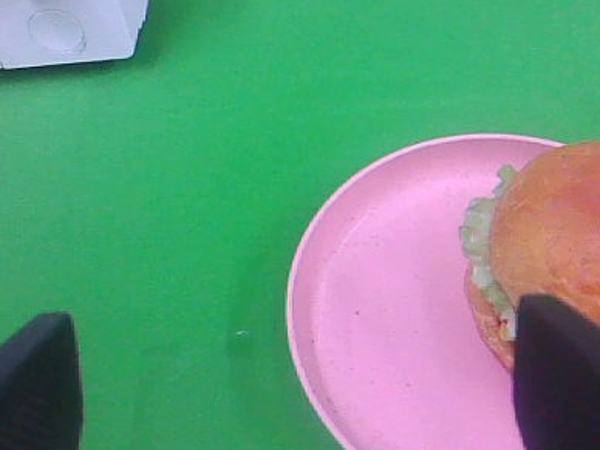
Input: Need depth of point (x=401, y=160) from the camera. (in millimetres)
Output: 434 millimetres
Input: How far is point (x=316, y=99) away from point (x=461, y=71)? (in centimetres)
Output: 10 centimetres
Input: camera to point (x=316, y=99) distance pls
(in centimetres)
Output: 49 centimetres
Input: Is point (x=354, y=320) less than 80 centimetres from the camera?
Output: Yes
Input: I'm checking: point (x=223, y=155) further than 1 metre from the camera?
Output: No
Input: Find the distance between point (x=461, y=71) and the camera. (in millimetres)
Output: 497 millimetres
